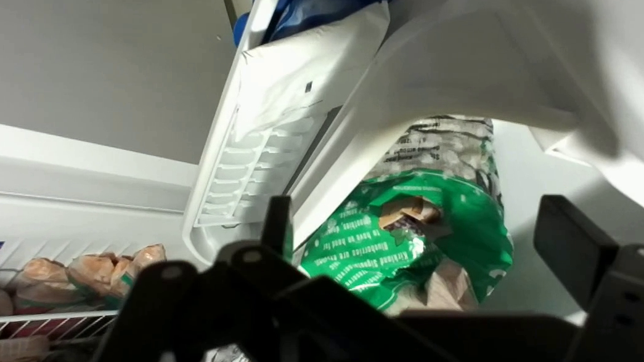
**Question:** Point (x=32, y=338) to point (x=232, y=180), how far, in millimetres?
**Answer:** Approx. 465 millimetres.

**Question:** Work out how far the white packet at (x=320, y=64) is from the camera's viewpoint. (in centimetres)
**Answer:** Approx. 39 centimetres.

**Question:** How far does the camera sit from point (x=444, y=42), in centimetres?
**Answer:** Approx. 22 centimetres.

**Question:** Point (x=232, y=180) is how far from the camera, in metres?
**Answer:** Approx. 0.60 metres.

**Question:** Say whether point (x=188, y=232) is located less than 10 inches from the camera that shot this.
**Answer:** No.

